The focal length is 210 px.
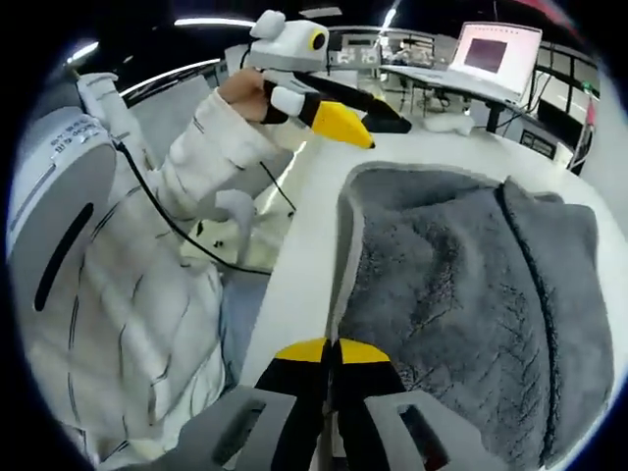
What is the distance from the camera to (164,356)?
120mm

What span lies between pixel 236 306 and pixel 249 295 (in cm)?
2.1

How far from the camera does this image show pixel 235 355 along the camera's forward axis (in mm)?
155

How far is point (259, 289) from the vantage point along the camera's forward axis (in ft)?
0.738

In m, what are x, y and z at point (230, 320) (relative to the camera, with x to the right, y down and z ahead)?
(-0.091, 0.079, 0.182)

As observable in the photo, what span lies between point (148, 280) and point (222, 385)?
14.1cm

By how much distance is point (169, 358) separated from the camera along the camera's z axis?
12.1 cm

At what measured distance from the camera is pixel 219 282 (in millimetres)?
214

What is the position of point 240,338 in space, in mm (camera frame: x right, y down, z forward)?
(-76, 92, 171)

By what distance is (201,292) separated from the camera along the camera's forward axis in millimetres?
193

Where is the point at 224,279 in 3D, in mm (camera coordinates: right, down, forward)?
(-114, 44, 222)

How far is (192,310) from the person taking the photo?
17.2 centimetres

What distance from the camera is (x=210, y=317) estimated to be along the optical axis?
17.5cm

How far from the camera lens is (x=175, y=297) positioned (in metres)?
0.171
